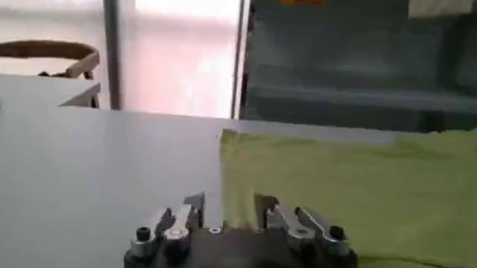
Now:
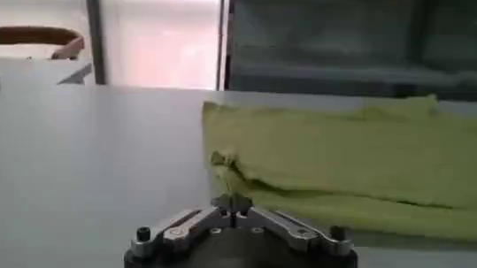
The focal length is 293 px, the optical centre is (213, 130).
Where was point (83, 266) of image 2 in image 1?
out of view
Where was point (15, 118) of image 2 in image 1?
[5, 149]
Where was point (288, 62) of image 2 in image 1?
[310, 84]
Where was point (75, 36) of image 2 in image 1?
[91, 51]
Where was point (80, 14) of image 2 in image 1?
[98, 29]
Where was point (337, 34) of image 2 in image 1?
[361, 56]
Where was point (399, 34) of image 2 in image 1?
[428, 57]
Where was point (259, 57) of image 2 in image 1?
[278, 79]
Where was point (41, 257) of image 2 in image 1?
out of view
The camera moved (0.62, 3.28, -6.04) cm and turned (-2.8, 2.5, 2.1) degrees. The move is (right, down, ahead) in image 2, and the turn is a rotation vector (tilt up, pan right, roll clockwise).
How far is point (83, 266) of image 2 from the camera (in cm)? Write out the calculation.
Match in image 1: out of view, so can't triangulate
Depth by eye ≈ 19.5 cm
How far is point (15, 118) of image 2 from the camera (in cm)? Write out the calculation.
Match in image 1: (5, 149)
Lens distortion: small
Without the rotation = (5, 149) rotated by (2.8, -2.5, -2.1) degrees = (-14, 143)
Disparity in x = -14 − 15 = -29 px
Pixels from centre = -14 − 213 = -227 px
Depth = (focal length × move right − pixels from centre × move ahead) / disparity = (293 × 0.62 − (-227) × (-6.04)) / (-29) = (181.66 − 1371.08) / (-29) = -1189.42 / (-29) = 41.0 cm
